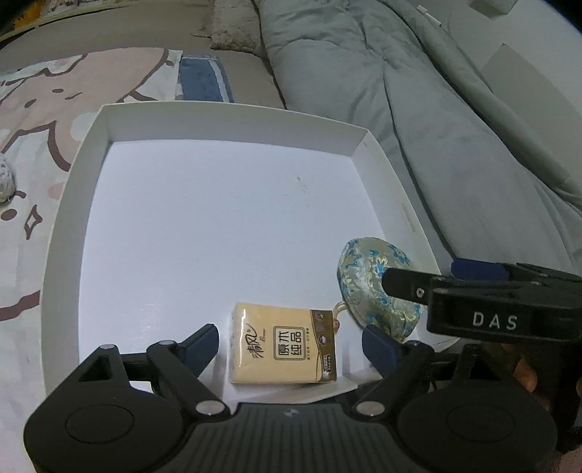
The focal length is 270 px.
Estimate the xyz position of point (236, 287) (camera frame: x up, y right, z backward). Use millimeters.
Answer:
(-17, -42, -210)

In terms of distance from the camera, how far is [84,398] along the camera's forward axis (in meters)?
0.051

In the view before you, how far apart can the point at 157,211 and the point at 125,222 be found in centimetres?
3.0

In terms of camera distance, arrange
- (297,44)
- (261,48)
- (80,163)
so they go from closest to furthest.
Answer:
(80,163), (297,44), (261,48)

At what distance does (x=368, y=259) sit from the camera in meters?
0.228

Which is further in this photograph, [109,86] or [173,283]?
[109,86]

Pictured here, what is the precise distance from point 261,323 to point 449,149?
0.926 ft

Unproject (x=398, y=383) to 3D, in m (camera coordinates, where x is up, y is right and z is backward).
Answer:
(-0.035, 0.032, -0.071)

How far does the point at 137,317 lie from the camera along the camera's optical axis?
0.563 feet

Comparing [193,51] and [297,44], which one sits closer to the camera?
[297,44]

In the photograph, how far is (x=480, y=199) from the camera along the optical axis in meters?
0.228

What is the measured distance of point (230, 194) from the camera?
0.812ft

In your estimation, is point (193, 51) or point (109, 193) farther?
point (193, 51)

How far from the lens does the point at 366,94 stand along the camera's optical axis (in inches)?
12.71

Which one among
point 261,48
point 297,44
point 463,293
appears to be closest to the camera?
point 463,293

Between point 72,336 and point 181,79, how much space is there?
37.9 cm

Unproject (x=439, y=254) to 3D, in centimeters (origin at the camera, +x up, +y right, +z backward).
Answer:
(1.2, 15.3, -24.8)

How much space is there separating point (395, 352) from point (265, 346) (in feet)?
0.303

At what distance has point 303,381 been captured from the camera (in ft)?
0.564

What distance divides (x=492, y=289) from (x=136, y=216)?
251mm

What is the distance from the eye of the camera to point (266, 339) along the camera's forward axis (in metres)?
0.173

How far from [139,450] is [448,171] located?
0.329 m

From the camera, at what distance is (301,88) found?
1.193ft
